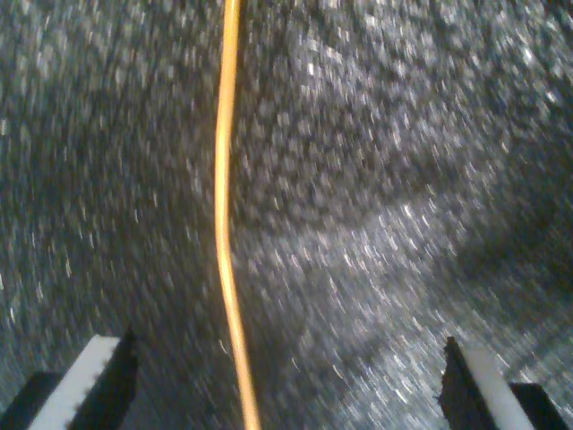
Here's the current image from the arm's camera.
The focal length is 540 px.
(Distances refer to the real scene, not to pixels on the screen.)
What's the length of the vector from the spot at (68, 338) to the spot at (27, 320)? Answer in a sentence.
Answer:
Taking depth into account, the spot at (68, 338) and the spot at (27, 320) are 2.0 centimeters apart.
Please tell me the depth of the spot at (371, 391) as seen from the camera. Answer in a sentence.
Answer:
The photo places the spot at (371, 391) at a depth of 26.7 centimeters.
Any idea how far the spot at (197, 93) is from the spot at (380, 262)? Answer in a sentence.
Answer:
The spot at (197, 93) and the spot at (380, 262) sit about 11.1 centimeters from each other.
